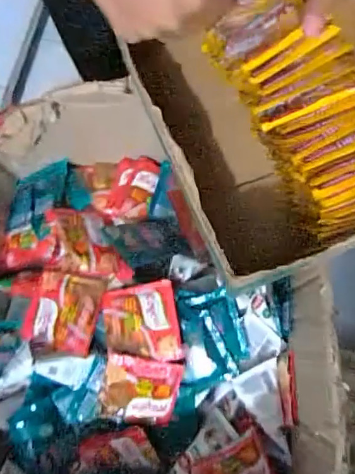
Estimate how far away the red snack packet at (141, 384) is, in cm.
47.3
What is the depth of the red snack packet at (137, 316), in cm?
47.5
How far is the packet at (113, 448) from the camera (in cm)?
47.7
